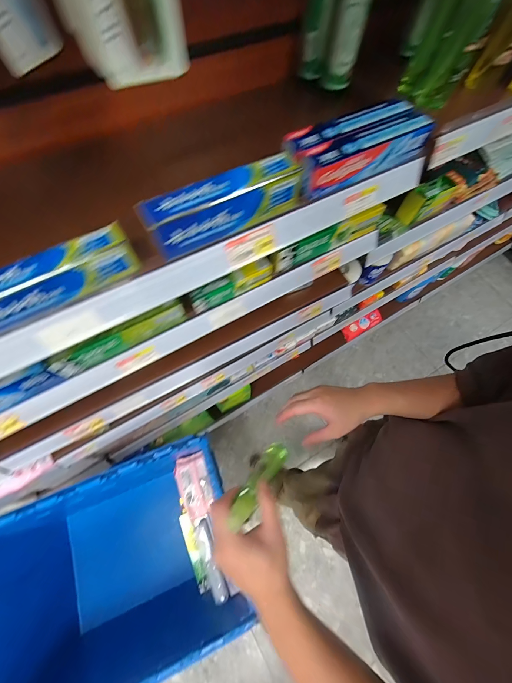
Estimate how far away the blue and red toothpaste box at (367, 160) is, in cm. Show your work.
Edge pixels: (302, 180), (434, 125)
Physical span ≈ 19.9 cm
Span in pixels = sqrt((434 - 302)^2 + (180 - 125)^2) = 143 px
Focal length ≈ 270 px
Depth = focal length * physical span / span in pixels = 270 * 19.9 / 143 = 37.6 cm
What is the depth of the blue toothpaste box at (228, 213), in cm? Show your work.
Edge pixels: (148, 232), (301, 171)
Physical span ≈ 19.6 cm
Span in pixels = sqrt((301 - 148)^2 + (232 - 171)^2) = 165 px
Depth = focal length * physical span / span in pixels = 270 * 19.6 / 165 = 32.1 cm
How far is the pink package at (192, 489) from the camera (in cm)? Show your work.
Edge pixels: (178, 457), (196, 526)
Physical span ≈ 20.3 cm
Span in pixels = sqrt((196 - 178)^2 + (526 - 457)^2) = 71 px
Depth = focal length * physical span / span in pixels = 270 * 20.3 / 71 = 77.2 cm
